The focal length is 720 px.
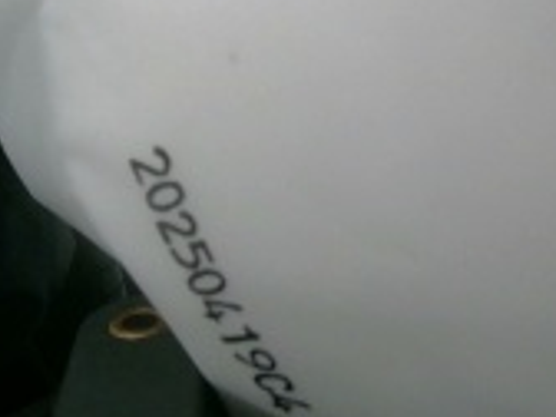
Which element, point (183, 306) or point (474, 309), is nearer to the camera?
point (474, 309)

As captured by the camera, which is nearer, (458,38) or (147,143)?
(458,38)

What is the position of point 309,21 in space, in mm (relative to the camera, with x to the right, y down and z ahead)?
(3, -16, 60)

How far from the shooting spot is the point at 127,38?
71 millimetres

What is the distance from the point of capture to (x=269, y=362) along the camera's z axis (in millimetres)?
80

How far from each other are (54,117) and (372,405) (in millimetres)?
46

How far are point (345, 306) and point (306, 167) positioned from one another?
1.4 centimetres

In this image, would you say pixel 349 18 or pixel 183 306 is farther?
pixel 183 306

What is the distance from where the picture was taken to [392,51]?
5.7 centimetres

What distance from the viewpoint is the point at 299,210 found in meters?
0.067

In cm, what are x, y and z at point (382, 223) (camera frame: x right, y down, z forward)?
(0.9, 0.1, 6.2)

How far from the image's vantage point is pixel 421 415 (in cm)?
7.2

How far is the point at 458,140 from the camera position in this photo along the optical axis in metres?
0.056

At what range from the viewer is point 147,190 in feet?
0.252

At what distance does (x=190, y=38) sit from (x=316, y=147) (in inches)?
0.61

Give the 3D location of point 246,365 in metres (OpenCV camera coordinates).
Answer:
(-0.003, 0.017, 0.082)

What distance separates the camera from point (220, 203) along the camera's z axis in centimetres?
7.2

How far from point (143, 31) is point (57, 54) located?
1.4 cm

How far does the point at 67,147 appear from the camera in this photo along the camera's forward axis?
82 mm

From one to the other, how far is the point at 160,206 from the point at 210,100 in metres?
0.015

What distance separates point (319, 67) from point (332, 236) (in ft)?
0.051
